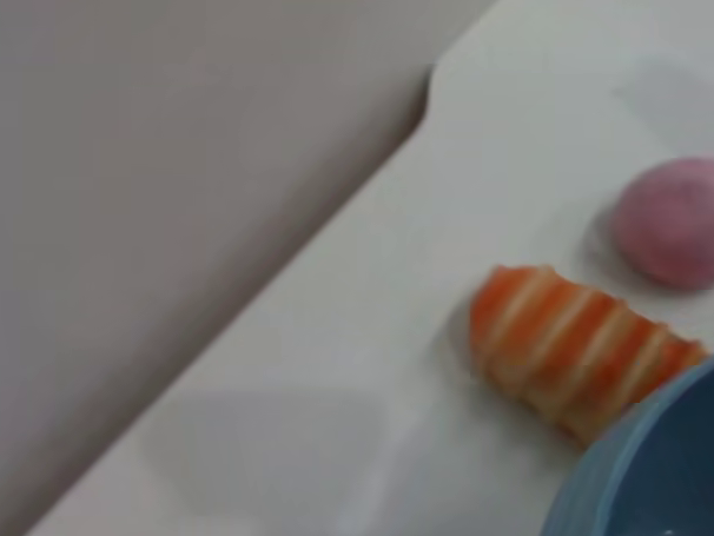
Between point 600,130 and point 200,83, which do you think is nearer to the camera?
point 200,83

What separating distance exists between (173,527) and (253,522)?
0.03 meters

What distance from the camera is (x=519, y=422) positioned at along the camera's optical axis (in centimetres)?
31.9

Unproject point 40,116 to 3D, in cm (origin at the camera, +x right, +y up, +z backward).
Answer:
(-10.3, 4.9, -23.5)

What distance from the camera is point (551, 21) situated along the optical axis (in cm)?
45.2

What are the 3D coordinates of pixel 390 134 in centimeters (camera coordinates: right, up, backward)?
(2.1, 8.2, -44.1)

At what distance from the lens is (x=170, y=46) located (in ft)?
0.86

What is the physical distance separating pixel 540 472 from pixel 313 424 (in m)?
0.10

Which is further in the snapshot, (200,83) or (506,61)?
(506,61)

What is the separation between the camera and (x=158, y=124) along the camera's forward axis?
0.917 ft

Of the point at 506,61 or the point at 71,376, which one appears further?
the point at 506,61

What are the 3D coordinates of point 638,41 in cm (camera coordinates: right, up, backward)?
(16.8, 13.6, -43.8)

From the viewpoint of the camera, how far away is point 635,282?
0.35 meters

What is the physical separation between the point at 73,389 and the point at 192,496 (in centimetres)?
7.2

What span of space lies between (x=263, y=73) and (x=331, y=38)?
0.05 m

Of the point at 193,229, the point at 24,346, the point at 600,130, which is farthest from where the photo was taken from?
the point at 600,130

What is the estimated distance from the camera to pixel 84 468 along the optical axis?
357 millimetres

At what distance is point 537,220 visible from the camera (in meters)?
0.38

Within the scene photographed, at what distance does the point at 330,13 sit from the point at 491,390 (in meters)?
0.19

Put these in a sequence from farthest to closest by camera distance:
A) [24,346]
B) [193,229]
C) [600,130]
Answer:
[600,130] → [193,229] → [24,346]

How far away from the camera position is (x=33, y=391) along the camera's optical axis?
0.991 ft

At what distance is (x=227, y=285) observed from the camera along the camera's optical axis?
14.96 inches

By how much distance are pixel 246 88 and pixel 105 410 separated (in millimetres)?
169
